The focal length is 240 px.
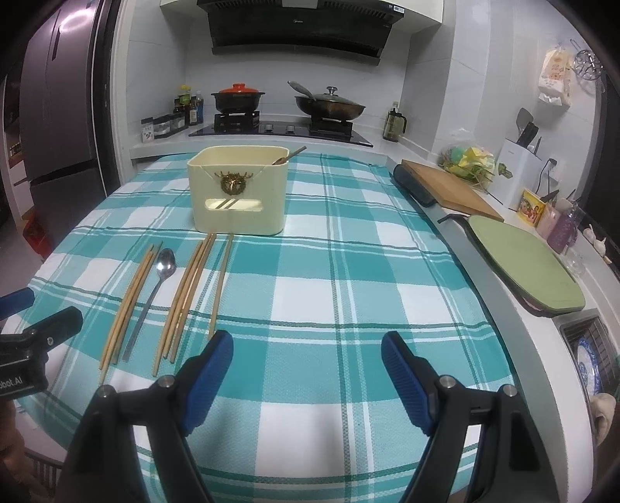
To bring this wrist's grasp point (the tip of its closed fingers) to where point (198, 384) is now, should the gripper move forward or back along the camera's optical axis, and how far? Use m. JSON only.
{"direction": "back", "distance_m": 0.052}

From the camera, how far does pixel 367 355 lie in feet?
0.807

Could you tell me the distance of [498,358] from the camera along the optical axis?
23.7cm

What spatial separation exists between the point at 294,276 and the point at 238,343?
126mm

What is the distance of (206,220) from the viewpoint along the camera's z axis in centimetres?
36.6

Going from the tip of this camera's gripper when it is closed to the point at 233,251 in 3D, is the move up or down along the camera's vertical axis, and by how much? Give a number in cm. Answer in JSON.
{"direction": "up", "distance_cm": 6.1}

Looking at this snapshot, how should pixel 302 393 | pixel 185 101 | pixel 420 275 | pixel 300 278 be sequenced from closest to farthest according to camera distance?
pixel 302 393
pixel 300 278
pixel 420 275
pixel 185 101

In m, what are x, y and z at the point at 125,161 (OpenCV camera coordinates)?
(-0.722, -0.428, 0.676)

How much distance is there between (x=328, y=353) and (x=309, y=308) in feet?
0.213

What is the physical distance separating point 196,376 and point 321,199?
486 millimetres

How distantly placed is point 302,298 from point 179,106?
1255 millimetres

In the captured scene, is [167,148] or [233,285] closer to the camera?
[233,285]

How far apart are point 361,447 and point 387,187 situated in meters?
0.657

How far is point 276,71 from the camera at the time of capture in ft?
3.122

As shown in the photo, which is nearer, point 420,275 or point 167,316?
point 167,316

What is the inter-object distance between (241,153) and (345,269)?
29.0cm

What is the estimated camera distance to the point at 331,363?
9.31 inches

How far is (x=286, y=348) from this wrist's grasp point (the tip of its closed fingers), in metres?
0.128

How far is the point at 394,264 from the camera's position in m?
0.372

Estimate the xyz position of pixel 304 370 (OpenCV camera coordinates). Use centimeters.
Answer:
(-0.2, 10.4, 22.7)

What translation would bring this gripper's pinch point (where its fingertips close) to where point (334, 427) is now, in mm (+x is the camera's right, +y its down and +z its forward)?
(25, 110, 52)

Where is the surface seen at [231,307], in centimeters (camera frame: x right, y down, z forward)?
(-9.0, 4.8, 27.6)

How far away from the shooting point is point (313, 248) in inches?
15.04

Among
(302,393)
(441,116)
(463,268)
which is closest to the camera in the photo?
(302,393)

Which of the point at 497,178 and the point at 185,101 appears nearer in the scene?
the point at 497,178

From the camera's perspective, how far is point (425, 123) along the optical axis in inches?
32.51

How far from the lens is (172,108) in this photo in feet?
2.933
